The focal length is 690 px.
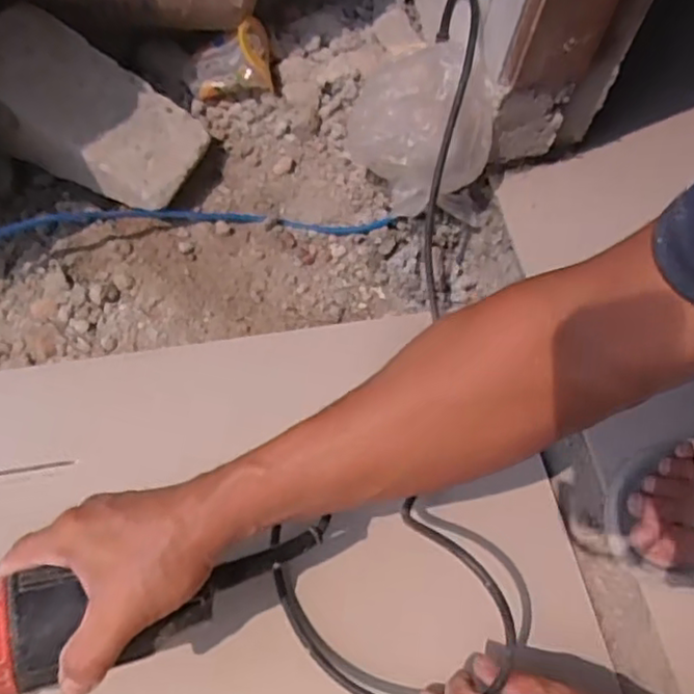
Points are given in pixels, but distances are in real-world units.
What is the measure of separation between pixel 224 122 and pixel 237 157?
41mm

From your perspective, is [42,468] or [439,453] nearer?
[439,453]

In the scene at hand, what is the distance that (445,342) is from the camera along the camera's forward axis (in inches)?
13.44

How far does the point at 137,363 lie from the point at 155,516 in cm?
20.7

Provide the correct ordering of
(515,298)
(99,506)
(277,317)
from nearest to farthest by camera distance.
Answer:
(515,298), (99,506), (277,317)

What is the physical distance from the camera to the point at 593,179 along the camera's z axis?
26.31 inches

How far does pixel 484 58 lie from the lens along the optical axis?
0.57 m

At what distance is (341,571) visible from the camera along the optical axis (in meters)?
0.50

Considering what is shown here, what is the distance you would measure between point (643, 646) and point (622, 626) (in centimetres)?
1.8

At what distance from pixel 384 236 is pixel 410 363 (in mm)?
317

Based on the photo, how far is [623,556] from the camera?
499 millimetres

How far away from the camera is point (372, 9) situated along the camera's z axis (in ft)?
2.49

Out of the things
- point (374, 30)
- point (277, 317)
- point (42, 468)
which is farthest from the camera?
point (374, 30)

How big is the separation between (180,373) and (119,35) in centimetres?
36.2

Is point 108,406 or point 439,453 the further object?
point 108,406

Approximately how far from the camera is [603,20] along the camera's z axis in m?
0.51

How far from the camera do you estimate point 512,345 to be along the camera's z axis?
0.32m

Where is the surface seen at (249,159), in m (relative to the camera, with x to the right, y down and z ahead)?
(-0.095, -0.184, 0.676)

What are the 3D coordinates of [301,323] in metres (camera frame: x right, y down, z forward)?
(-0.041, -0.021, 0.619)

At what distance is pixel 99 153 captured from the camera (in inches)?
23.22

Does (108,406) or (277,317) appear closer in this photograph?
(108,406)

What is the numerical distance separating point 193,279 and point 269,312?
76mm

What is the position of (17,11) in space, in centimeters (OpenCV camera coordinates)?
(-28.1, -28.6, 58.8)
